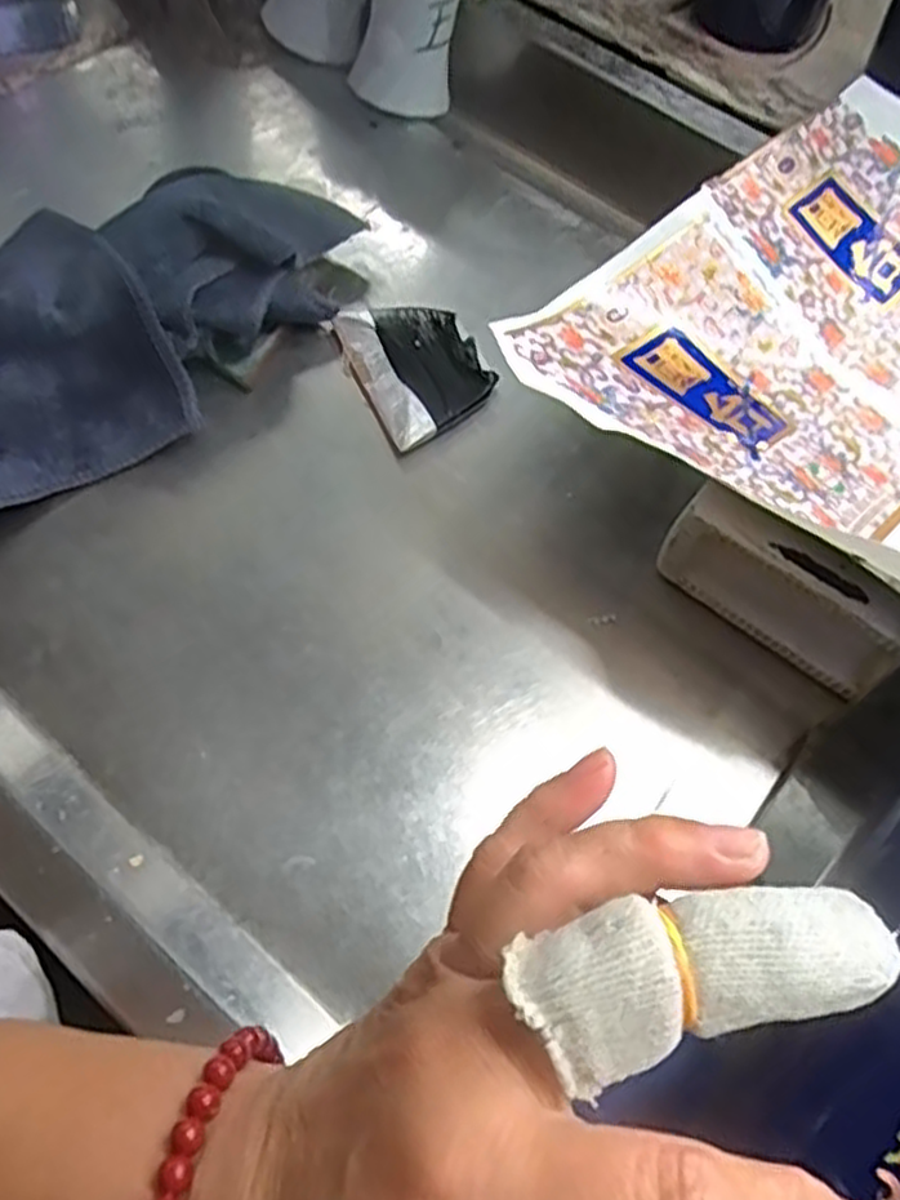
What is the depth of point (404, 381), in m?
0.41
